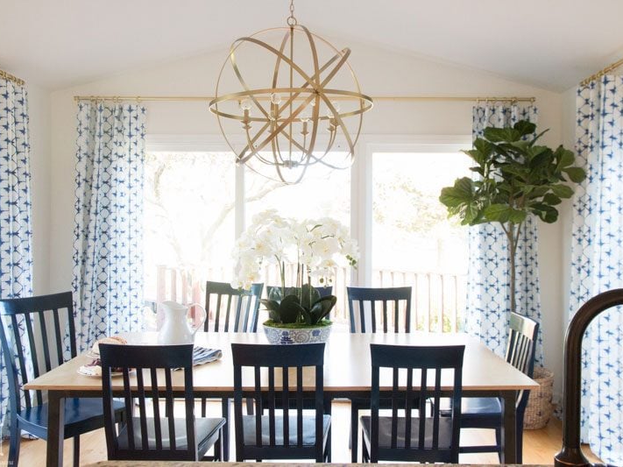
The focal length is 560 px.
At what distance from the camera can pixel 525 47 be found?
144 inches

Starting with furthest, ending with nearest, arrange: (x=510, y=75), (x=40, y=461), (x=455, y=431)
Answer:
1. (x=510, y=75)
2. (x=40, y=461)
3. (x=455, y=431)

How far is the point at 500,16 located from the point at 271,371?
2494 mm

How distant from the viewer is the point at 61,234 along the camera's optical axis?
14.6ft

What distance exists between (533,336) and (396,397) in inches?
32.6

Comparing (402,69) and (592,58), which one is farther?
(402,69)

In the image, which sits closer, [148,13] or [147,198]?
[148,13]

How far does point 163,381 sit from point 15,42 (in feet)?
8.01

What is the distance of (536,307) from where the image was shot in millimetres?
4225

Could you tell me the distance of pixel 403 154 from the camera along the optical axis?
4.51 m

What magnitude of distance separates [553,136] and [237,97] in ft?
10.3

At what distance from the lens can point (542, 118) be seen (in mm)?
4394

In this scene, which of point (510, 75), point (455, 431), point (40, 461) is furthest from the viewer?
point (510, 75)

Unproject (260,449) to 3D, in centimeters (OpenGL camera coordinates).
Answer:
(-20, -87, -224)

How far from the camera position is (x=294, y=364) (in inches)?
79.7

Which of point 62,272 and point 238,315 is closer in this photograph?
point 238,315

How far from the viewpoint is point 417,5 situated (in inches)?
134

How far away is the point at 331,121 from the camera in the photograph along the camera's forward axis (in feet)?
8.22

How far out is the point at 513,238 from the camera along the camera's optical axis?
13.1 feet

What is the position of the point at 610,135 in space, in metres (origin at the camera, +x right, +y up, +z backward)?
(1.83, 0.60, -3.42)

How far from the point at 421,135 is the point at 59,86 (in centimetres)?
287

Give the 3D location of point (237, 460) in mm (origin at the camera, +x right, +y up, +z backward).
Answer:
(-289, -891, -2186)

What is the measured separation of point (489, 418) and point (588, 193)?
1.74 metres
